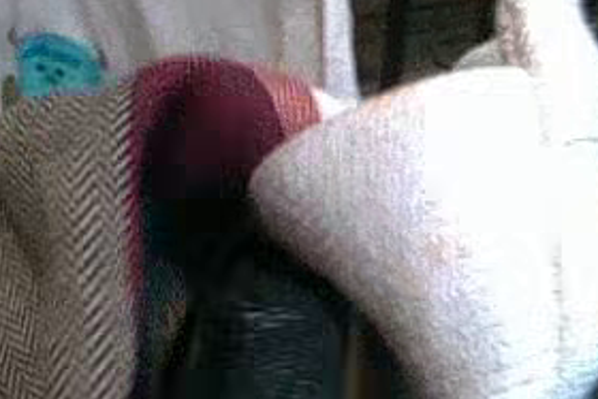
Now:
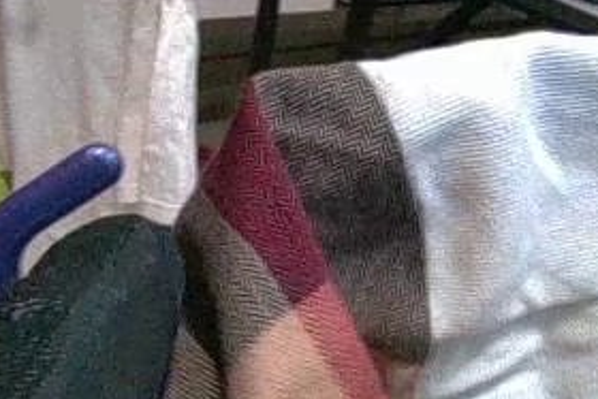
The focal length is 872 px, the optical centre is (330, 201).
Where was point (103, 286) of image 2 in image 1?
on the gripper
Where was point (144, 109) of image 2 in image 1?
hidden
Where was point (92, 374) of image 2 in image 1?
on the gripper
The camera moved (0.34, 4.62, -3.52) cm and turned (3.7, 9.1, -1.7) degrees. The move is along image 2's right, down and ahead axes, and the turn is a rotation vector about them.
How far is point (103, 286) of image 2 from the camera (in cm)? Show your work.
Same point in image 1: it moves with the camera, so can't triangulate
Depth by eye ≈ 8.1 cm
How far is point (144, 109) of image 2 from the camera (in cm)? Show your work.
Same point in image 1: hidden, so can't triangulate
Depth by eye ≈ 70.1 cm
